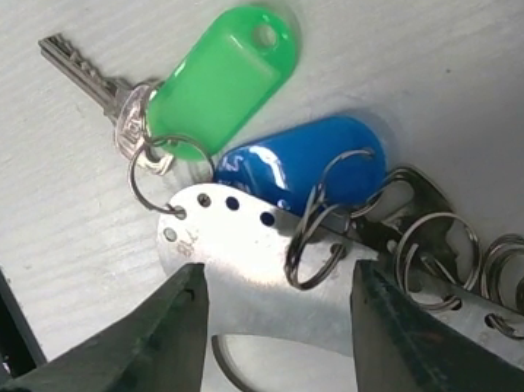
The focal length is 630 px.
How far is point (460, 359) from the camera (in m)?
0.088
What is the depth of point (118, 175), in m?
0.187
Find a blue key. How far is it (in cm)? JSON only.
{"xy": [272, 168], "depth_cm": 16.0}
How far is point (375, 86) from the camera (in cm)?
14.8
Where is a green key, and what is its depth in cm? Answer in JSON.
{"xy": [238, 66], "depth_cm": 15.5}
